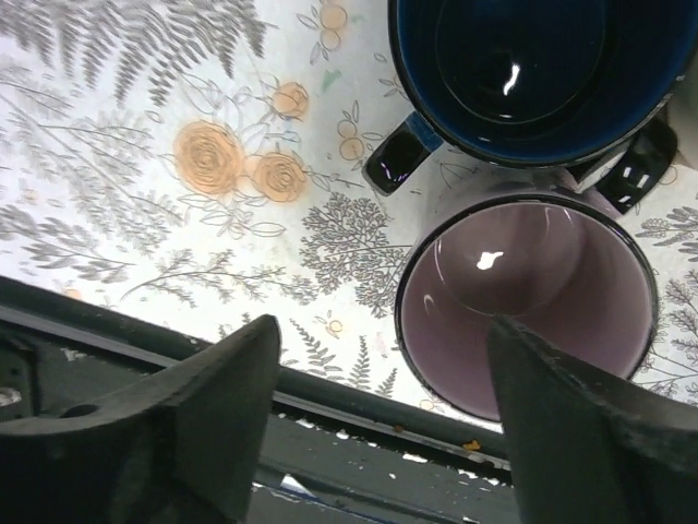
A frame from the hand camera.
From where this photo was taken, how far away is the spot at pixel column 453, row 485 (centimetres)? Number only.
29.6

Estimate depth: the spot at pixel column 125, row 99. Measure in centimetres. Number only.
26.2

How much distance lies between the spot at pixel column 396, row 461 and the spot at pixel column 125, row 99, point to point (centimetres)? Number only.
26.5

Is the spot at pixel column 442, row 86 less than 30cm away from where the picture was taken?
yes

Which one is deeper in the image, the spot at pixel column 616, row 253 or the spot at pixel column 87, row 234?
spot at pixel column 87, row 234

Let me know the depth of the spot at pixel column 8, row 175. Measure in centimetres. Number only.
29.6

